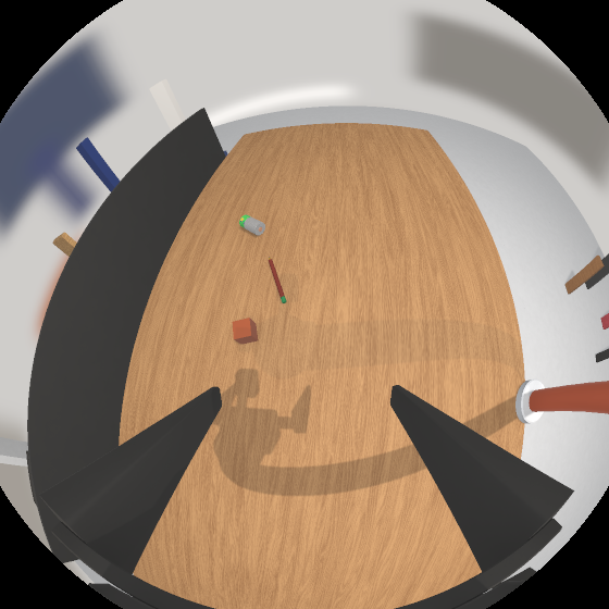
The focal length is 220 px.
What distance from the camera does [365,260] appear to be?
42.8cm

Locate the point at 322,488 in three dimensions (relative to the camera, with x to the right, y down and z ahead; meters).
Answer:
(0.029, 0.297, 0.268)

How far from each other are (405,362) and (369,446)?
0.151 m

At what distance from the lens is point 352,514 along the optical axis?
23.8cm

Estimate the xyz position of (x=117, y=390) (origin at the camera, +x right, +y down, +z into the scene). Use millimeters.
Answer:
(-584, 271, 479)

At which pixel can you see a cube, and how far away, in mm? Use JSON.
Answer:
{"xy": [245, 331], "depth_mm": 367}

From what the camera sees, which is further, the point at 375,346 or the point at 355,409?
the point at 375,346

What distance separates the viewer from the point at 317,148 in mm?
657

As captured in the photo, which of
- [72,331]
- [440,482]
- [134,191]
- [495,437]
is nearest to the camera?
[440,482]

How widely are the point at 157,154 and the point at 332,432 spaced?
3.179ft

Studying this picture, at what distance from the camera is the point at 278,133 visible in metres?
0.776

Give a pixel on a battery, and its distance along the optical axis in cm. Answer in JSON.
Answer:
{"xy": [252, 225], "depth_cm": 47.6}

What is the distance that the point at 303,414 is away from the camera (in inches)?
12.87

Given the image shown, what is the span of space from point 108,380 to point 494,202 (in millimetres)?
3052

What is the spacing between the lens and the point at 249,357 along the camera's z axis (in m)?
0.381

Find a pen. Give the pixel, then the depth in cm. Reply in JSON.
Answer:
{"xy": [276, 281], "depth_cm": 42.8}

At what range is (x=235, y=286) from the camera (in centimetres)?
45.0

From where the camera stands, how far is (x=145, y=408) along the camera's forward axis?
0.362 m

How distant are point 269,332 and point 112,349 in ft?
1.729

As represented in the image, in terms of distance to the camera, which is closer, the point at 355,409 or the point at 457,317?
the point at 355,409
